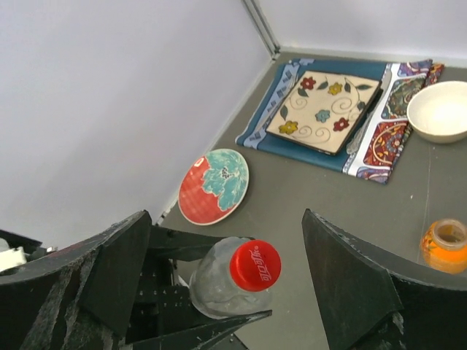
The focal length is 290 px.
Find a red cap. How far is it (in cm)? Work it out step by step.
Location: (255, 262)
Opposite edges: (255, 240), (255, 291)
Apparent span = 291 - 240 = 51 px
Physical span ≈ 3.0 cm
Distance = focal length * physical span / apparent span = 290 * 3.0 / 51 = 17.1 cm
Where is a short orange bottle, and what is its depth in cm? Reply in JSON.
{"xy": [443, 244], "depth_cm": 37.3}
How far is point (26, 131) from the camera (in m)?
0.590
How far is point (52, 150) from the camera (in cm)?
63.3
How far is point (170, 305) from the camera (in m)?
0.246
